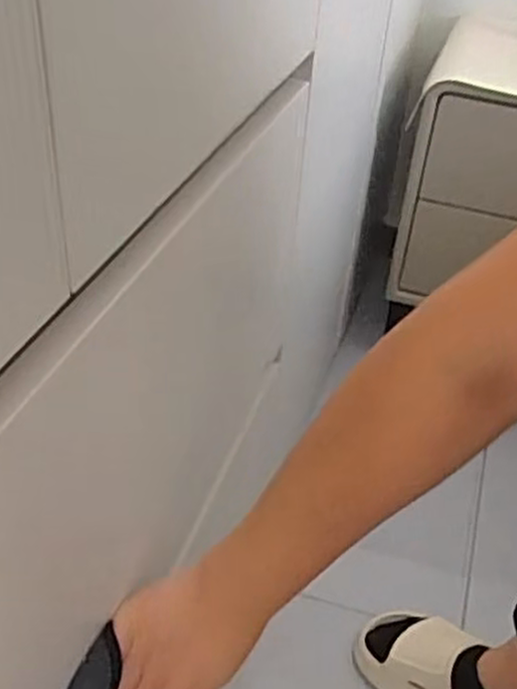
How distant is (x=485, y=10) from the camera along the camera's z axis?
1.434 metres

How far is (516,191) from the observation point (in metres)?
1.149

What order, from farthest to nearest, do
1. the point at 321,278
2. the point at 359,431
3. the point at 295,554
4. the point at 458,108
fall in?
1. the point at 321,278
2. the point at 458,108
3. the point at 295,554
4. the point at 359,431

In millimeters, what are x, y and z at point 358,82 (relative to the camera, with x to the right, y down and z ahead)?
(171, -444, 1314)

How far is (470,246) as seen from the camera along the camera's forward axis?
46.89 inches

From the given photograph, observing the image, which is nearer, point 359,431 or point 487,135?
point 359,431

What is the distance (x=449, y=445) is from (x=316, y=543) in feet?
0.354

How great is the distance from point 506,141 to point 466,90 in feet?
0.349

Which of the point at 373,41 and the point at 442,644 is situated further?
the point at 373,41

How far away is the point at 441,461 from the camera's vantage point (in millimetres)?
396

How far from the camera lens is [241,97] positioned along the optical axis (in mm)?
1135

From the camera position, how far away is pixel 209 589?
46.3cm

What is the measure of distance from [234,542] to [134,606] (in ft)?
0.246

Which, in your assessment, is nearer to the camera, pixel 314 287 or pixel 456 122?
pixel 456 122

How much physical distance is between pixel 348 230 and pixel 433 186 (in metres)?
0.144

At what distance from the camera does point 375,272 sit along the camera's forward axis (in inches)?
64.96

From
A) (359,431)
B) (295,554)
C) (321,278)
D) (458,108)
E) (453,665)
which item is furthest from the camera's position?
(321,278)

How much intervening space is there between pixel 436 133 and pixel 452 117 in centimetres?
3.0

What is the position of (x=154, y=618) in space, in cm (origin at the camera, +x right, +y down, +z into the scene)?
(-6.4, 17.0, 46.3)

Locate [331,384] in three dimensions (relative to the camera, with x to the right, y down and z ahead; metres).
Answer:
(0.125, 0.068, 1.278)

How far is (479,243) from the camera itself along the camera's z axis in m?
1.184

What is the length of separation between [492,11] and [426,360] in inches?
51.80

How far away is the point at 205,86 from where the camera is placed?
1.074 m
